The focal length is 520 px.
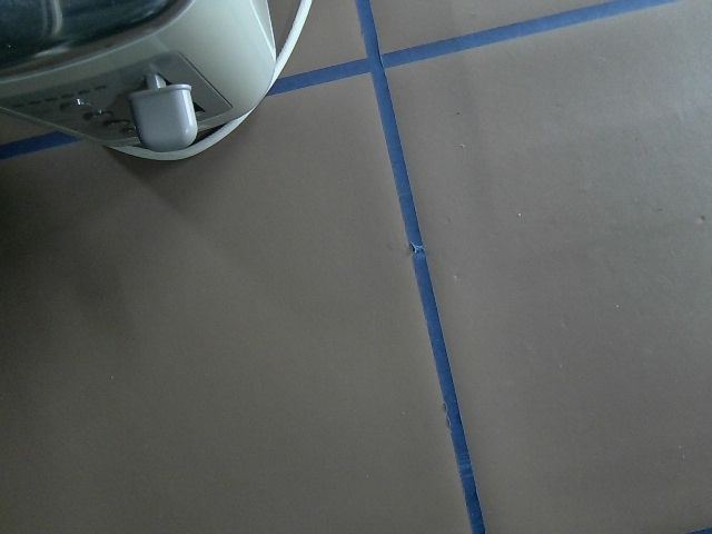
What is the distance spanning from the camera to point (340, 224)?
371 millimetres

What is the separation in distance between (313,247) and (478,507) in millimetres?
231

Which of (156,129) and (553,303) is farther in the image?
(553,303)

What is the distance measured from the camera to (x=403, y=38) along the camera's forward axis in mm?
362

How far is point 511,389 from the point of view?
38.1 cm

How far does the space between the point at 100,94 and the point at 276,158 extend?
0.147 metres

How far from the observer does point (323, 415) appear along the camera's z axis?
1.252 feet

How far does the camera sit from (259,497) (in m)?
0.386

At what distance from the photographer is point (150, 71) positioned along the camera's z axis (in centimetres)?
22.5

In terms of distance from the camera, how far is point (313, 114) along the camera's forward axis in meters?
0.365

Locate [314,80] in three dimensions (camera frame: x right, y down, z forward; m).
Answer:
(-0.030, -0.133, 0.364)

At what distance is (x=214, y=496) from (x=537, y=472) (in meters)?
0.242

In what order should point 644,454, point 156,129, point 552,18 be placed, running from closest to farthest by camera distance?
1. point 156,129
2. point 552,18
3. point 644,454

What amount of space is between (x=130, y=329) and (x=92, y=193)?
0.101 meters

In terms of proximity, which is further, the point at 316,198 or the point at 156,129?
the point at 316,198

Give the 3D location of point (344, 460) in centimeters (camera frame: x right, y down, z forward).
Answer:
(-0.9, 14.1, 38.4)

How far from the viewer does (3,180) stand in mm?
367

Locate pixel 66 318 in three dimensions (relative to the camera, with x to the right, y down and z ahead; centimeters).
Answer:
(-21.0, 3.5, 37.4)

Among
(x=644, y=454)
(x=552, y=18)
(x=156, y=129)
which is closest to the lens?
(x=156, y=129)

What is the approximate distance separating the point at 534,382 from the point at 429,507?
122mm

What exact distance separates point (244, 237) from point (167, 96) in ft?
0.500

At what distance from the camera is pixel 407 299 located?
1.234 feet
